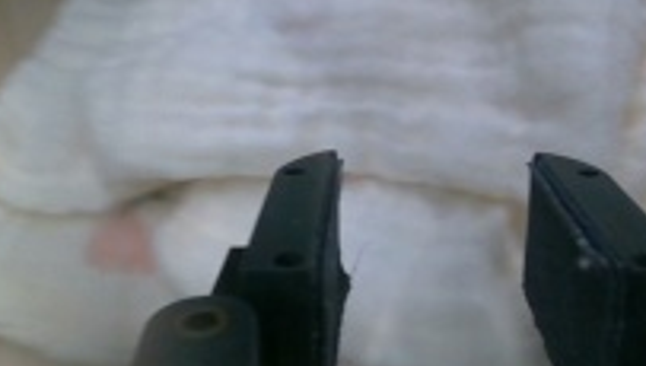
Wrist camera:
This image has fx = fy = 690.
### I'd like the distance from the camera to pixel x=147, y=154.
13.3cm

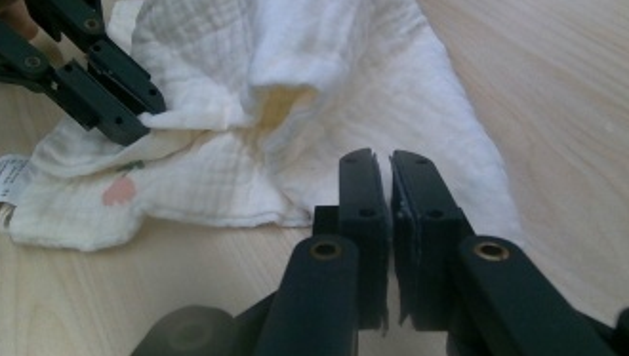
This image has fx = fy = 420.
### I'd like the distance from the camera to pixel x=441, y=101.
15.5cm

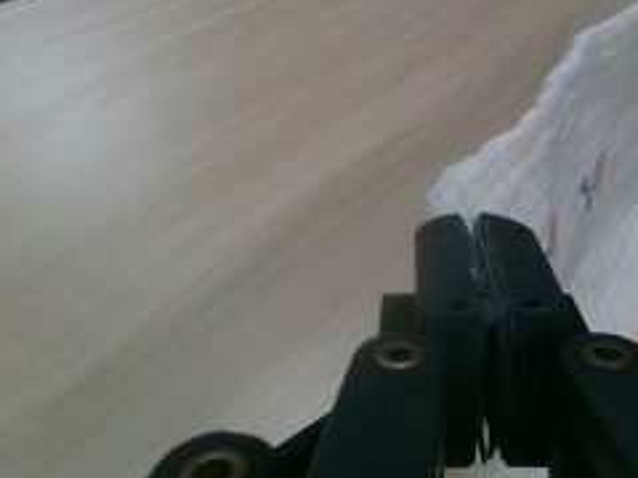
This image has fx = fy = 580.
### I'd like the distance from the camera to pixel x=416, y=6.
39.8cm

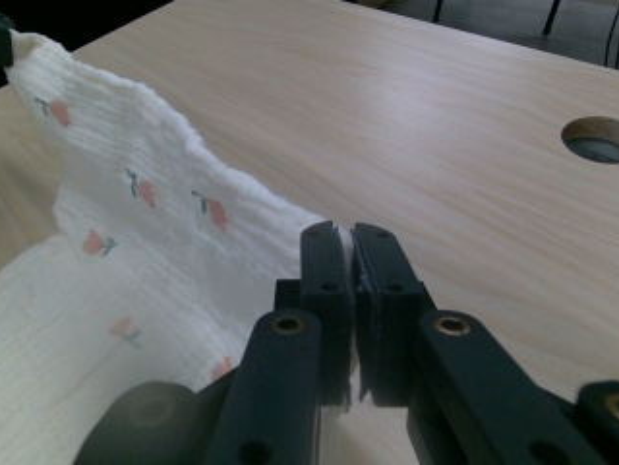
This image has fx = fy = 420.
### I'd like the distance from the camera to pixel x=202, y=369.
21.7cm

